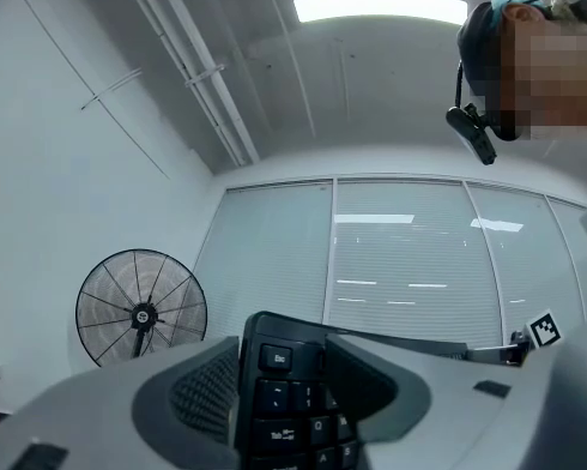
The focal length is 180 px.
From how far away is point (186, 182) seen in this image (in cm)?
127.8

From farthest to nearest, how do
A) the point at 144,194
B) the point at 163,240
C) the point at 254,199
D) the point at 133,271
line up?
the point at 254,199 → the point at 163,240 → the point at 144,194 → the point at 133,271

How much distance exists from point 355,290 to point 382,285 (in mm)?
143

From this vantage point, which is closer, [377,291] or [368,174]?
[377,291]

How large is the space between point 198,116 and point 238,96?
0.417 m

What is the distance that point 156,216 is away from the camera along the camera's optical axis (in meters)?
1.019

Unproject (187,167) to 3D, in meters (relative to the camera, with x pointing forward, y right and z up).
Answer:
(1.283, -0.843, 0.562)

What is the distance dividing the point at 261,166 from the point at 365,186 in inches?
34.61

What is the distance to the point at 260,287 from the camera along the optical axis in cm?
100.9

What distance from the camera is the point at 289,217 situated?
1.195 m

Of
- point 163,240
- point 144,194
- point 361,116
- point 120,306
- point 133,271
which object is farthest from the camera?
point 361,116

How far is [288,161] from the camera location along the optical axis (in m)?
1.454

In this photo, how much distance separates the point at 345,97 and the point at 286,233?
1346mm

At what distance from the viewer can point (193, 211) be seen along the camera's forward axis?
53.23 inches

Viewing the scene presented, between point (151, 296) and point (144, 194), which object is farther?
point (144, 194)

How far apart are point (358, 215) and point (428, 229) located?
16.35 inches

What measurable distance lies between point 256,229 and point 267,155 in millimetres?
777

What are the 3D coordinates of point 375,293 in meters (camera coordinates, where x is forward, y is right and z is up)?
(0.836, 0.416, -0.286)

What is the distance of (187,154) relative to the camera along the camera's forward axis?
127.5 cm

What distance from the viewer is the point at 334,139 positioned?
4.784 ft

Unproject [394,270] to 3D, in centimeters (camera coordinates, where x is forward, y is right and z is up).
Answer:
(86.1, 52.8, -17.6)

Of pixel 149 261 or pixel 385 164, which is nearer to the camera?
pixel 149 261

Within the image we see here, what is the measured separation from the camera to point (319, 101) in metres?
1.567
